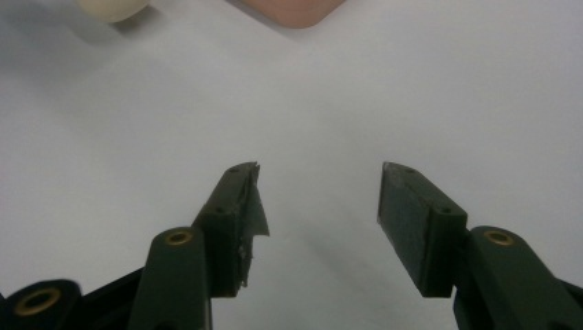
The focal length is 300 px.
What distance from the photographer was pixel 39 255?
0.483ft

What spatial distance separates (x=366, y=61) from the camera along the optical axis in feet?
0.652

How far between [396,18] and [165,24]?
165mm

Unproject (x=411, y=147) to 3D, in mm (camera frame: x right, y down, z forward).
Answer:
(70, -10, 174)

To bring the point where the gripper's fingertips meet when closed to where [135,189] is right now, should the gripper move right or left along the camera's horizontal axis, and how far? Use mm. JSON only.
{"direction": "left", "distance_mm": 93}

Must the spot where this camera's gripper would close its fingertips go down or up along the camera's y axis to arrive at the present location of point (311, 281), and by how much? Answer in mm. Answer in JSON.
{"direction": "down", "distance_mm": 50}

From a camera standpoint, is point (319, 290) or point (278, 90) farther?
point (278, 90)

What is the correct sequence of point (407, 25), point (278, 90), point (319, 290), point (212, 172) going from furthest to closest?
point (407, 25) → point (278, 90) → point (212, 172) → point (319, 290)

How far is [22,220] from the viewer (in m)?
0.154

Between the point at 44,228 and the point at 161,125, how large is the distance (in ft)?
0.259

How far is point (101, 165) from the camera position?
0.546 feet

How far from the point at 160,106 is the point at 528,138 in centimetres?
22.2

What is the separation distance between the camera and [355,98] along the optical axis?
18.7 cm

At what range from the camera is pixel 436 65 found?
198 mm

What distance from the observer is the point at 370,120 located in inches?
7.12

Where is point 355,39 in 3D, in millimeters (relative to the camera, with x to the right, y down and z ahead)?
(45, -87, 206)

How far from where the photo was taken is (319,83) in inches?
7.51

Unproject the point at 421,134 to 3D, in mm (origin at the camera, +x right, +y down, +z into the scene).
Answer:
(78, -18, 177)

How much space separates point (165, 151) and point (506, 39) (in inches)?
9.47

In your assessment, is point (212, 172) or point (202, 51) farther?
point (202, 51)

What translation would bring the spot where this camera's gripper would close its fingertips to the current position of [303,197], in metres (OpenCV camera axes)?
(-0.002, 0.011, 0.049)

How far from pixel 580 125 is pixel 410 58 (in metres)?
0.109

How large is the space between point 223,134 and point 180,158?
0.091 feet

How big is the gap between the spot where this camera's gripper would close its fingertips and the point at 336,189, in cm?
5.4

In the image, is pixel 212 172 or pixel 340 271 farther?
pixel 212 172

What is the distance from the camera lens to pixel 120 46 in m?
0.202

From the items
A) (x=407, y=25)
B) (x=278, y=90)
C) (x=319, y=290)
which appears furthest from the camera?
(x=407, y=25)
